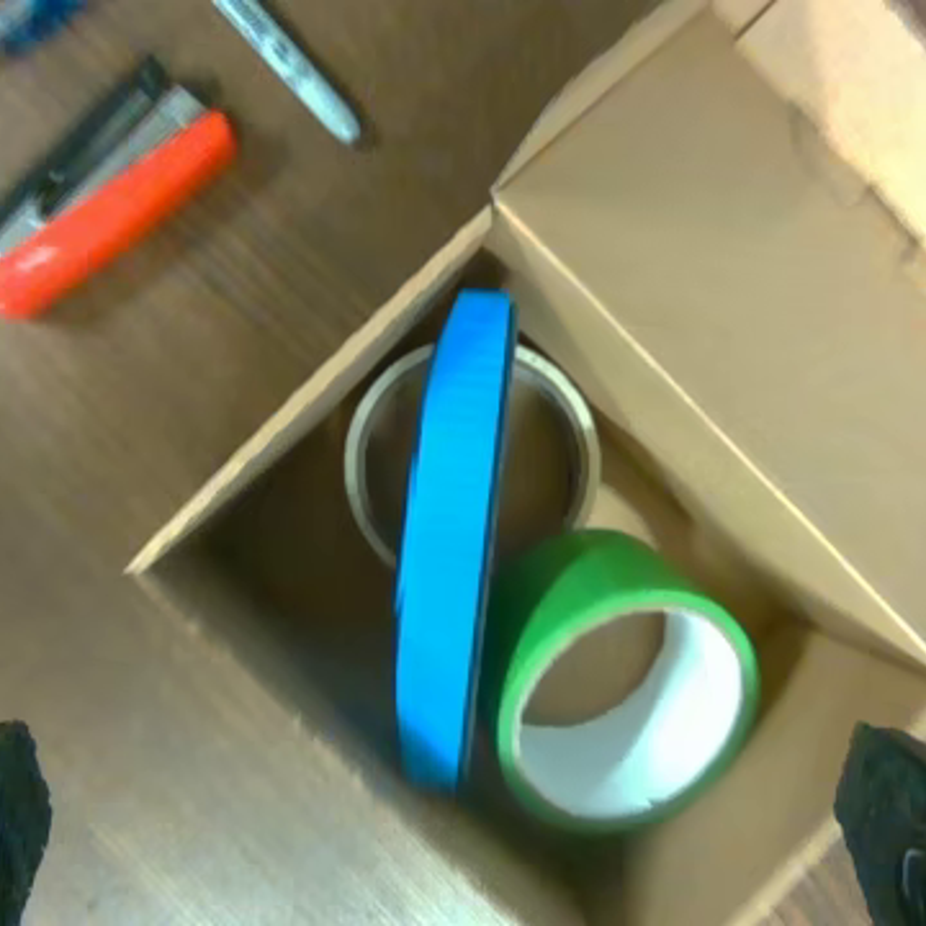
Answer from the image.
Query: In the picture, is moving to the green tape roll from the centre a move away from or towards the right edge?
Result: towards
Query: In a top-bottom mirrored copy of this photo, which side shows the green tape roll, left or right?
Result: right
